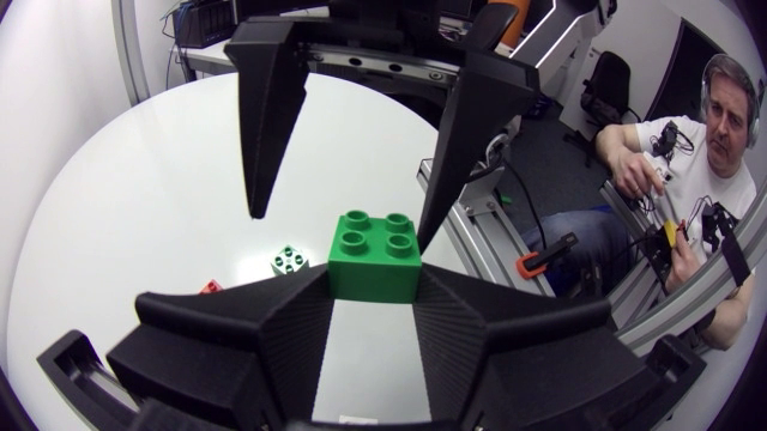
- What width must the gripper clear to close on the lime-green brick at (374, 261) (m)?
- about 0.032 metres
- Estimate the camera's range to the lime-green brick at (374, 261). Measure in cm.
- about 9.2 centimetres
